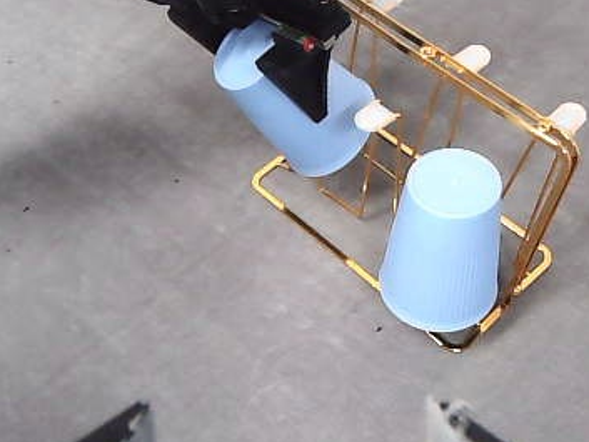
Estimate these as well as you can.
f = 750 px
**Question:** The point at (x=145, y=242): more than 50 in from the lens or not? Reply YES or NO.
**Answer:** NO.

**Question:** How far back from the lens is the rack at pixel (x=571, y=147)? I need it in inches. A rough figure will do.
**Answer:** Its depth is about 16 in.

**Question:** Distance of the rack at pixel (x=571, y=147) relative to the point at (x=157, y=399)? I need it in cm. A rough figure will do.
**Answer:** I'd say 31 cm.

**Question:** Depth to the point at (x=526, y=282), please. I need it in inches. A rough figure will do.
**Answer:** It's about 22 in away.

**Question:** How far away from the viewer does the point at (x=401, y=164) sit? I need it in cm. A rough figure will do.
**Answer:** Roughly 64 cm.

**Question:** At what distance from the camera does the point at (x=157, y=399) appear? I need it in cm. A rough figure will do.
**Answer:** Roughly 51 cm from the viewpoint.

